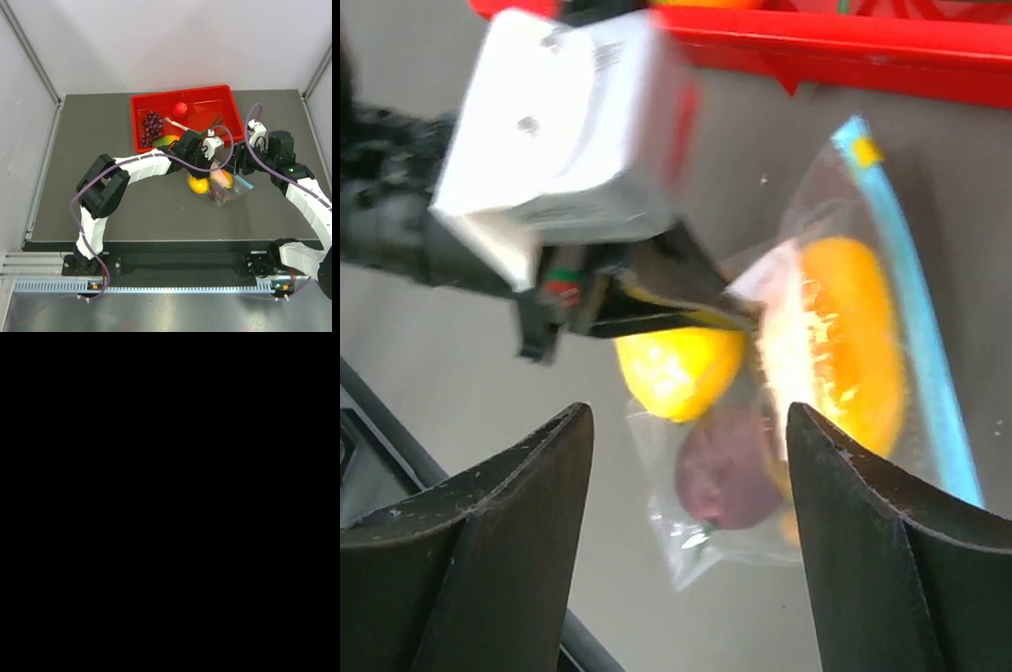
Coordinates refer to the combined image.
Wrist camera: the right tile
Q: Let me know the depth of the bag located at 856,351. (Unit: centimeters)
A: 23.7 cm.
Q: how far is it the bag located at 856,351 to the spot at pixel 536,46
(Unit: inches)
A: 6.9 in.
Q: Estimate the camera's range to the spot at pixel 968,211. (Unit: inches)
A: 10.3 in.
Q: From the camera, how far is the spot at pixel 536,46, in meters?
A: 0.119 m.
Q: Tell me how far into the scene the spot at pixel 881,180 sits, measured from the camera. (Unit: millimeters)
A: 261 mm.
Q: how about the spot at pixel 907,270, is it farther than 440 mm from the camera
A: No.
